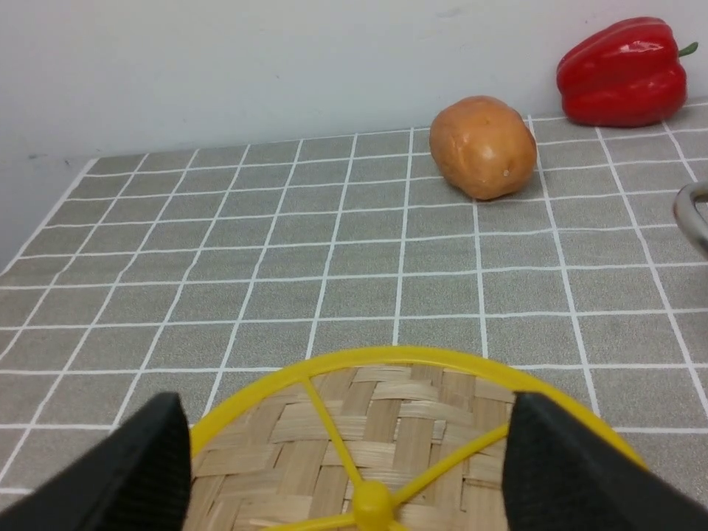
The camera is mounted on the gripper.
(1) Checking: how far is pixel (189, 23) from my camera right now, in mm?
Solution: 562 millimetres
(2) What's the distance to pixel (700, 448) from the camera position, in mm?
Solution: 293 millimetres
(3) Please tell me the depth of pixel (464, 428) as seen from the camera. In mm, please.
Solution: 269 millimetres
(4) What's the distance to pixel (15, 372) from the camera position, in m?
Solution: 0.401 metres
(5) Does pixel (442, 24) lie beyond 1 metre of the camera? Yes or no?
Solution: no
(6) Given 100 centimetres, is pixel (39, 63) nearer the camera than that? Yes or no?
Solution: yes
